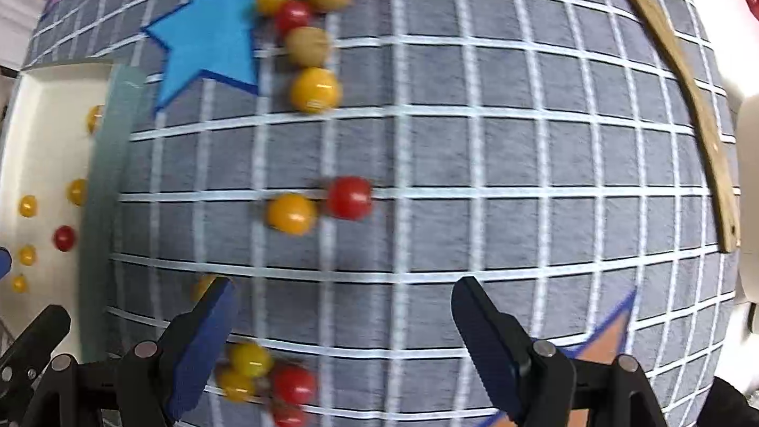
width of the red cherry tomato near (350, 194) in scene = 2.1 centimetres
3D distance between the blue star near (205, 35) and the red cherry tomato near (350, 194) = 15.3 centimetres
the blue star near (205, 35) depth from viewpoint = 19.3 centimetres
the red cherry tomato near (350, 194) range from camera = 15.4 centimetres
